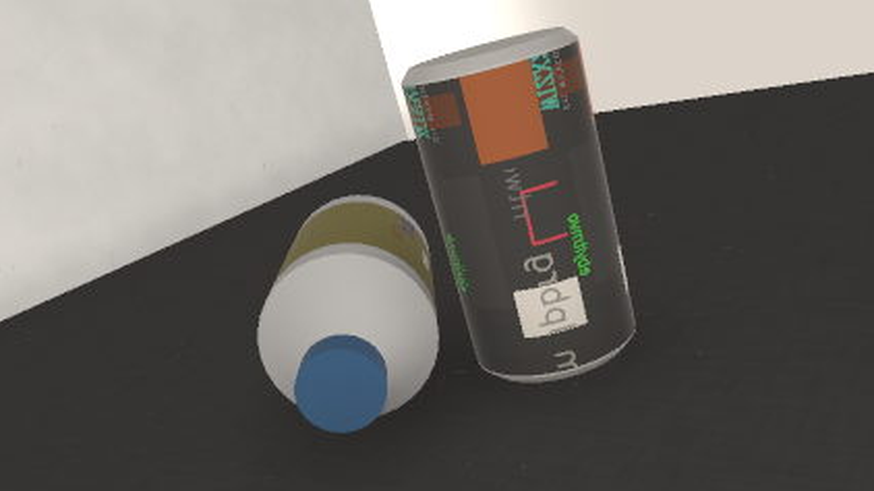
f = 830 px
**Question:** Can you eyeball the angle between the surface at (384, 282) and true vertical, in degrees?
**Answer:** Roughly 36 degrees

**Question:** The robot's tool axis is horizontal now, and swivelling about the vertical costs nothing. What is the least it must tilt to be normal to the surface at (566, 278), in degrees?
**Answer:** Roughly 0 degrees

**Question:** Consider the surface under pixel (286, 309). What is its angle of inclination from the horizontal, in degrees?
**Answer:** Roughly 49 degrees

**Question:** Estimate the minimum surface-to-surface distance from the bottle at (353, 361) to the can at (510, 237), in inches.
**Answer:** Roughly 0.4 inches

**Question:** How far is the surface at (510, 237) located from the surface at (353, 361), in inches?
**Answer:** Roughly 2.8 inches

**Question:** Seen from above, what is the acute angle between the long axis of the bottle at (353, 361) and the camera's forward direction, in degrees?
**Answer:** Roughly 2 degrees

